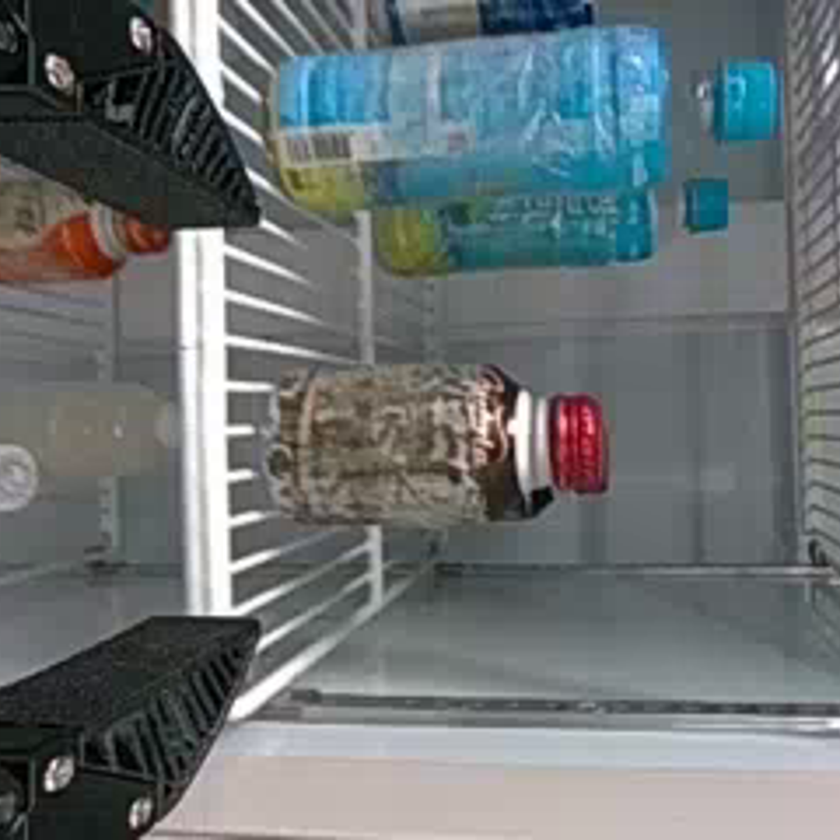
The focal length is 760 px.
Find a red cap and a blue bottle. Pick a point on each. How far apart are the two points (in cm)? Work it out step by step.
Red cap: pixel (575, 418), depth ≈ 29.9 cm
Blue bottle: pixel (526, 113), depth ≈ 29.7 cm
Offset across the image ≈ 12.1 cm
Depth offset = 29.9 − 29.7 = 0.2 cm
Total distance = √(offset across the image² + depth offset²) = √(12.1² + 0.2²) = 12.1 cm
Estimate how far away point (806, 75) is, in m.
0.545
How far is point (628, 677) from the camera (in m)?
0.332
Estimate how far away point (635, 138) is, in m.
0.296
